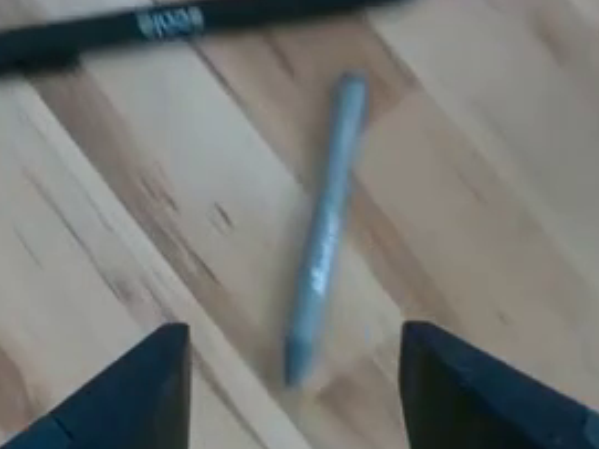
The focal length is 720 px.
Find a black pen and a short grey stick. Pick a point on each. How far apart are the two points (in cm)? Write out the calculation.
Black pen: pixel (182, 16), depth ≈ 20.3 cm
Short grey stick: pixel (317, 228), depth ≈ 20.0 cm
Difference across the image ≈ 7.1 cm
Depth difference = 20.3 - 20.0 = 0.3 cm
Total distance = √(difference across the image² + depth difference²) = √(7.1² + 0.3²) = 7.1 cm
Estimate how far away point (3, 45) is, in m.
0.212
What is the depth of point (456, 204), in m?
0.198
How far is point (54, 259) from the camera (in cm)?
21.6
